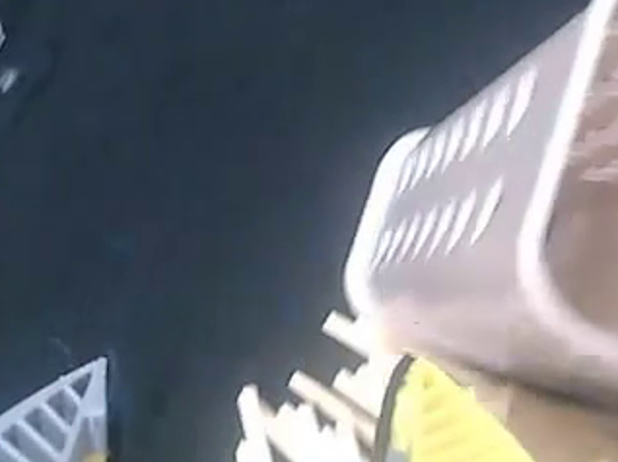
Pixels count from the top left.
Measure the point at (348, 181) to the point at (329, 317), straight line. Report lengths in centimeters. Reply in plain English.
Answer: The direct distance between the point at (348, 181) and the point at (329, 317) works out to 4.8 cm.
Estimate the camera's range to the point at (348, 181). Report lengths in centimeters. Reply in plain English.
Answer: The point at (348, 181) is at a depth of 31.2 cm.
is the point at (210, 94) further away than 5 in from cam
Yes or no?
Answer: Yes.
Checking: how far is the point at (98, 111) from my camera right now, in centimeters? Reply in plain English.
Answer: The point at (98, 111) is at a depth of 30.0 cm.
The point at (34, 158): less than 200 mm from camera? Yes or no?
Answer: No.
